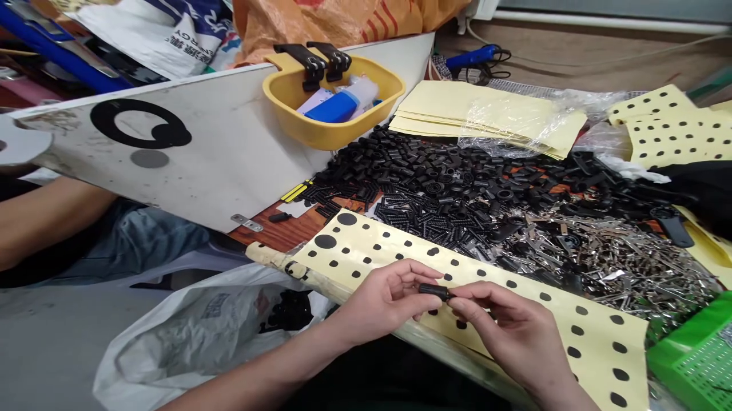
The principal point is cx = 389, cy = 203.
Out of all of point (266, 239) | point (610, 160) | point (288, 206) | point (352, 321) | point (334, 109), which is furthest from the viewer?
point (610, 160)

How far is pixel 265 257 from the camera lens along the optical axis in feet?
0.962

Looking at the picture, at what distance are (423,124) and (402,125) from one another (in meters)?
0.063

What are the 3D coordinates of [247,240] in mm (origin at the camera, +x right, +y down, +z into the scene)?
(-253, 87, 323)

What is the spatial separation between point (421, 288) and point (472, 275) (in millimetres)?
129

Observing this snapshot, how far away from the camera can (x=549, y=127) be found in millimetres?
412

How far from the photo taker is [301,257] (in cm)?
29.3

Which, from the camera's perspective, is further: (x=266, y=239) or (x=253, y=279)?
(x=253, y=279)

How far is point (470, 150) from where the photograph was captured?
49.5cm

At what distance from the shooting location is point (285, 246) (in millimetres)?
318

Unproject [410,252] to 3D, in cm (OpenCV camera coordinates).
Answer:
(3.5, 10.9, 30.4)

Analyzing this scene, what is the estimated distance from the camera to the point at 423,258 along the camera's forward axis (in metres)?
0.300

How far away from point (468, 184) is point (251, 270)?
562 millimetres

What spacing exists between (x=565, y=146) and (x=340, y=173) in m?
0.551

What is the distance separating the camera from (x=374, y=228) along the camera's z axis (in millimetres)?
327

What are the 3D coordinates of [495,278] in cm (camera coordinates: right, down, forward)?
(16.3, 15.2, 27.7)

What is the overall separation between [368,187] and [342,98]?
8.47 inches

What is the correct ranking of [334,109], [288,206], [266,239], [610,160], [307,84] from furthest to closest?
[610,160] → [288,206] → [266,239] → [307,84] → [334,109]

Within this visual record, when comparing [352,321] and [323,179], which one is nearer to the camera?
[352,321]

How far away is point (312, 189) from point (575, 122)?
642 millimetres

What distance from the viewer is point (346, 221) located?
0.337 metres

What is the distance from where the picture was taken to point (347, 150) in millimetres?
455

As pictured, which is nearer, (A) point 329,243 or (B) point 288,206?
(A) point 329,243
